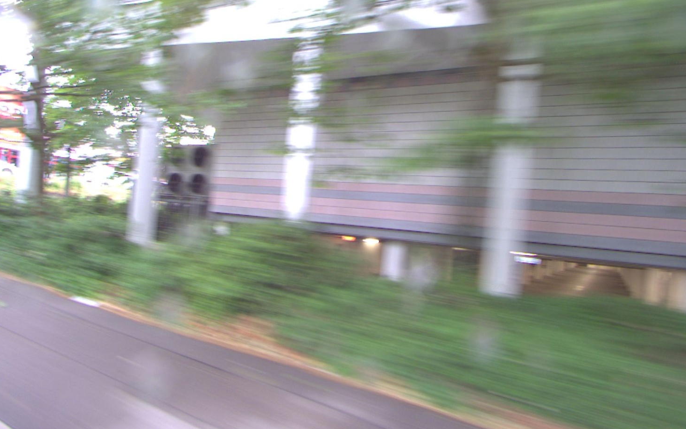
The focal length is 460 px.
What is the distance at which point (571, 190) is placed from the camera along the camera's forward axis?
11258 mm

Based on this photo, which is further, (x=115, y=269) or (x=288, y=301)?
(x=115, y=269)

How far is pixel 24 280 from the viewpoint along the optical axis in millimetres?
6677

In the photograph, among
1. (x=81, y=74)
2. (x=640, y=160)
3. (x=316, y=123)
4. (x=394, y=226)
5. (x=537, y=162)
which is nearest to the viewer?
(x=316, y=123)

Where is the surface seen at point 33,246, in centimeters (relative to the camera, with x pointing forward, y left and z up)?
(755, 517, -52)

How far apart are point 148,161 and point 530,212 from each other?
10547mm

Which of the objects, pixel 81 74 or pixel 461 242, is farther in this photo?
pixel 81 74

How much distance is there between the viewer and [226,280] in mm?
5361

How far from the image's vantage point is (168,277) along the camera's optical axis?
19.8 feet

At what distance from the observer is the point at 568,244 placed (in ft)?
36.8

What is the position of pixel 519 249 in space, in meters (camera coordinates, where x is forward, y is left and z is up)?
(11.81, -4.49, -0.87)

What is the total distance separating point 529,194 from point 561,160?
1036mm

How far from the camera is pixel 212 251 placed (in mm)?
6197

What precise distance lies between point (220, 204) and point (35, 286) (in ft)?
34.9

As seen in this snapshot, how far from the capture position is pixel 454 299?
189 inches

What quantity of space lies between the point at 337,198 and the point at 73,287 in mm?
9184

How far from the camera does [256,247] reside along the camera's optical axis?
18.1ft

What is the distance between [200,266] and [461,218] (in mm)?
3503

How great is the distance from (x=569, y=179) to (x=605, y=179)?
2.49 feet

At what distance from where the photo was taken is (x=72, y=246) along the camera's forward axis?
22.4 feet

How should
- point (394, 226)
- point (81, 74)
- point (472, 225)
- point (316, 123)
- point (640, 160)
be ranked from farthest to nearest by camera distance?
point (394, 226) > point (640, 160) > point (81, 74) > point (316, 123) > point (472, 225)

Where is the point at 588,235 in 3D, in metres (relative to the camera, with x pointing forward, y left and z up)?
(11.00, -5.78, -0.50)

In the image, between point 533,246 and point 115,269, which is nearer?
point 115,269
